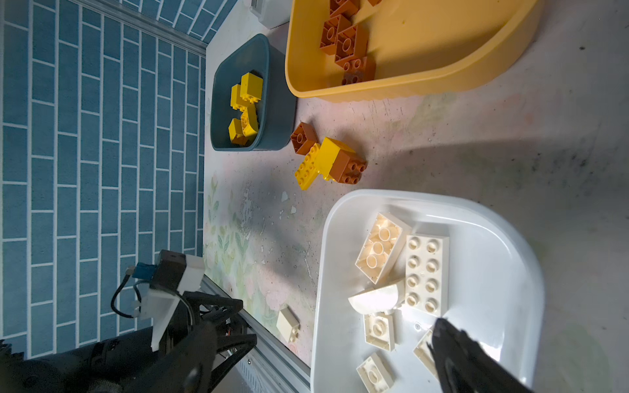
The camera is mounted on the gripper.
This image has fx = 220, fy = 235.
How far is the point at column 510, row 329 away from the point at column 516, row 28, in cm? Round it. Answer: Roughly 19 cm.
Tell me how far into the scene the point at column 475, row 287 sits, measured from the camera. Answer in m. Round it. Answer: Roughly 0.19 m.
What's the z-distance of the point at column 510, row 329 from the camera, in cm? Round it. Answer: Roughly 17 cm.
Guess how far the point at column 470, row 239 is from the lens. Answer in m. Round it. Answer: Roughly 0.19 m.
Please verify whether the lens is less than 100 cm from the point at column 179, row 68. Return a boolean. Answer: True
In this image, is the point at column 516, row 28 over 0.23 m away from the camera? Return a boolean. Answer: False
